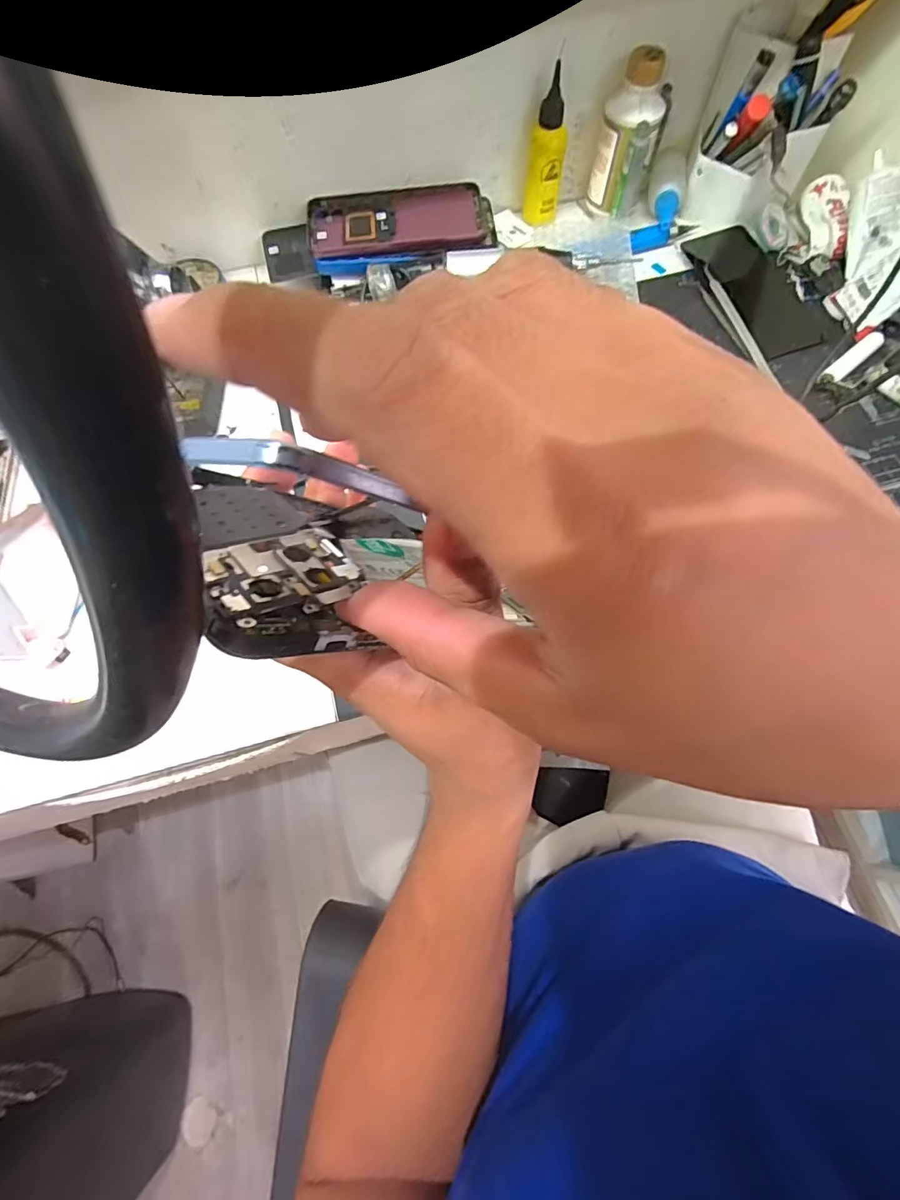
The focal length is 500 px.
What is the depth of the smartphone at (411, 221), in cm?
47.4
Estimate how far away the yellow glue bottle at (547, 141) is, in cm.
47.6
